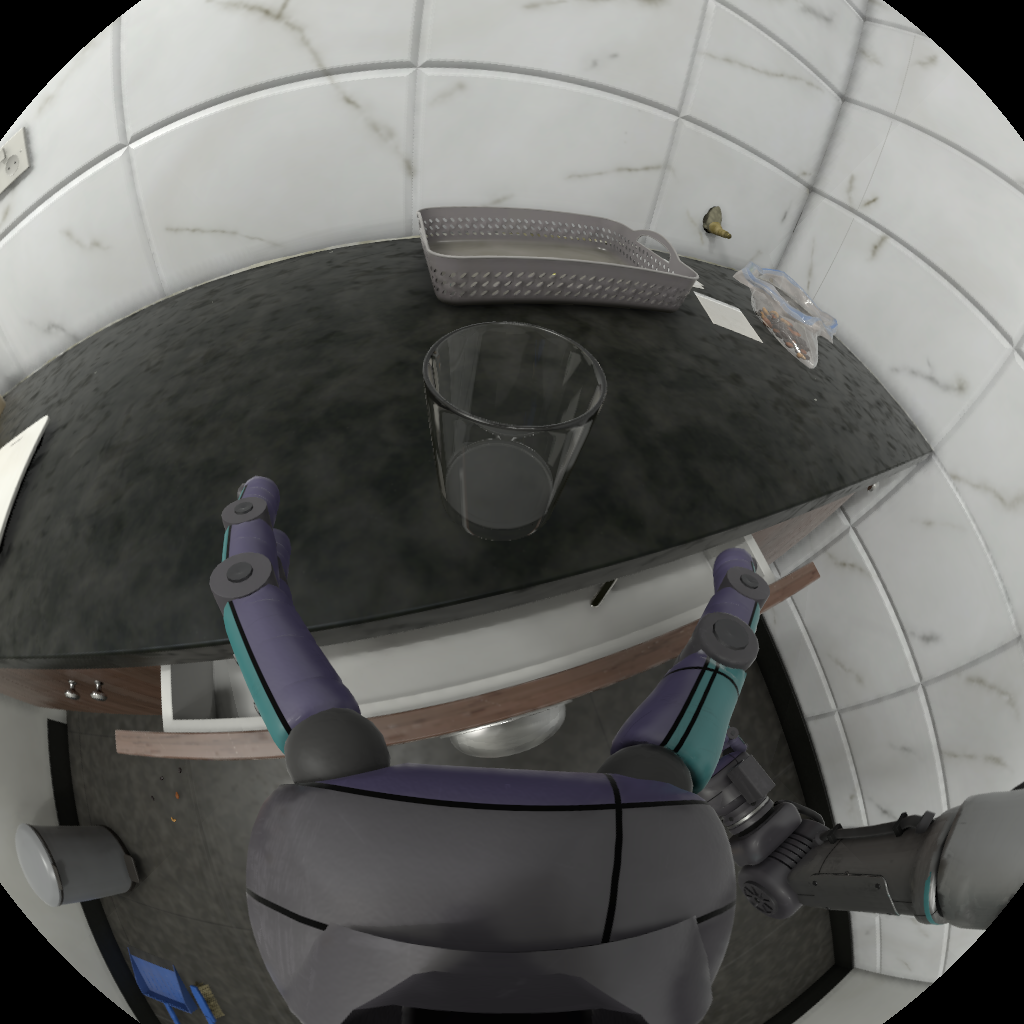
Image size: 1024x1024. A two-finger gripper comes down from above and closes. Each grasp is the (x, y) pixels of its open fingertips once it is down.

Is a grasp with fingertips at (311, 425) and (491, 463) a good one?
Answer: No

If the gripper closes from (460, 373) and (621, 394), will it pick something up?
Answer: No

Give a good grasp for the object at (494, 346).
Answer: [[418, 405], [600, 431]]

